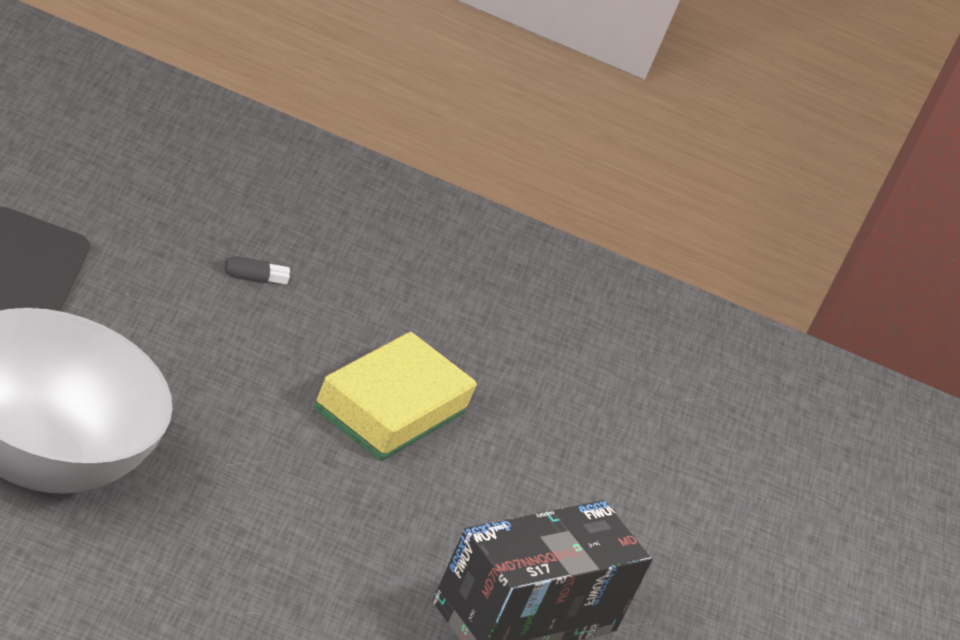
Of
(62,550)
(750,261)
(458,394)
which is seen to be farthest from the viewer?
(750,261)

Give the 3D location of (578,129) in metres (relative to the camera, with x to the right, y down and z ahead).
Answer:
(0.138, -0.266, 4.007)

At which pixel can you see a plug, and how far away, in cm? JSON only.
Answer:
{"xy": [255, 270], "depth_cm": 205.8}

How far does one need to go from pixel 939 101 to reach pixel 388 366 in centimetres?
98.7

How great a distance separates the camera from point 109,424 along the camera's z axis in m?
1.87

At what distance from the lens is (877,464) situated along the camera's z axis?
7.045ft

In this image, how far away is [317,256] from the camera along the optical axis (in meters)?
2.12

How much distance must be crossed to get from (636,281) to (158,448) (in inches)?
19.44

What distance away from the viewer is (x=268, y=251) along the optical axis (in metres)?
2.10

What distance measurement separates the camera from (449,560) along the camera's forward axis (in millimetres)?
1896

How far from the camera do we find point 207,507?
73.12 inches

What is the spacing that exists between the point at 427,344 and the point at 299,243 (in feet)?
0.51

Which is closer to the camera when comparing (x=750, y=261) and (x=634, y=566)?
(x=634, y=566)

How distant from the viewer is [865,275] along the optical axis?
2917 millimetres

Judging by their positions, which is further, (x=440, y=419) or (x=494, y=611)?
(x=440, y=419)

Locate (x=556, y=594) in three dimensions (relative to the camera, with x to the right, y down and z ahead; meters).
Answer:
(0.049, 0.174, 1.821)

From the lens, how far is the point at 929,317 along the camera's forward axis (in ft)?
9.60

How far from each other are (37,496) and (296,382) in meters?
0.24
